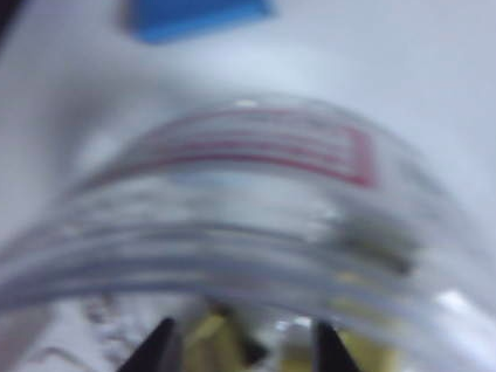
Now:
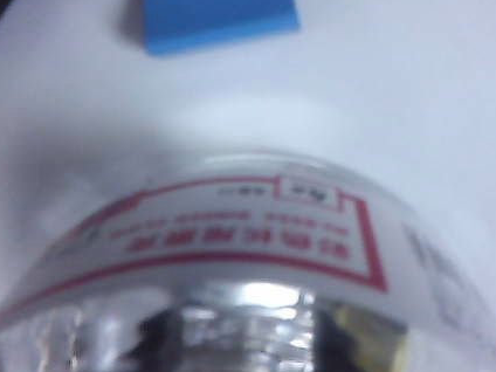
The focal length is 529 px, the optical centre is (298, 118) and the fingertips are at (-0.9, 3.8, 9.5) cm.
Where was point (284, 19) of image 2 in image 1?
[256, 7]
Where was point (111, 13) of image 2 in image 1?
[111, 8]
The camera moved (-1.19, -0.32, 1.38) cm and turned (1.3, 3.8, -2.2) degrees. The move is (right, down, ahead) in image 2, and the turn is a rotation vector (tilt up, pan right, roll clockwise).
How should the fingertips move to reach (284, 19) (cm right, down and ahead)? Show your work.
Same point in image 1: (256, 7)
Lens distortion: small
Without the rotation = (256, 7) rotated by (-1.3, -3.8, 2.2) degrees = (225, 17)
Parallax in x = 225 - 284 = -59 px
Pixels from centre = 225 - 298 = -73 px
Depth = (focal length * move right - pixels from centre * move ahead) / parallax = (529 * (-1.19) - (-73) * 1.38) / (-59) = (-629.51 - (-100.74)) / (-59) = -528.77 / (-59) = 9.0 cm
Right of the camera = (x - centre x) * depth / focal length = (284 - 298) * 9.0 / 529 = -0.2 cm
Down from the camera = (y - centre y) * depth / focal length = (19 - 118) * 9.0 / 529 = -1.7 cm
From the fingertips = (right, down, depth) - fingertips = (-0.2, -1.7, 9.0) - (-0.9, 3.8, 9.5) = (0.7, -5.5, -0.5) cm
Is that point where the fingertips would close? no
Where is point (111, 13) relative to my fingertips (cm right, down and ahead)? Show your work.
Same point in image 1: (111, 8)
Lens distortion: small
Without the rotation = (111, 8) rotated by (-1.3, -3.8, 2.2) degrees = (76, 10)
Parallax in x = 76 - 111 = -35 px
Pixels from centre = 76 - 298 = -222 px
Depth = (focal length * move right - pixels from centre * move ahead) / parallax = (529 * (-1.19) - (-222) * 1.38) / (-35) = (-629.51 - (-306.36)) / (-35) = -323.15 / (-35) = 9.2 cm
Right of the camera = (x - centre x) * depth / focal length = (111 - 298) * 9.2 / 529 = -3.3 cm
Down from the camera = (y - centre y) * depth / focal length = (13 - 118) * 9.2 / 529 = -1.8 cm
From the fingertips = (right, down, depth) - fingertips = (-3.3, -1.8, 9.2) - (-0.9, 3.8, 9.5) = (-2.4, -5.6, -0.3) cm
Is that point where the fingertips would close? no
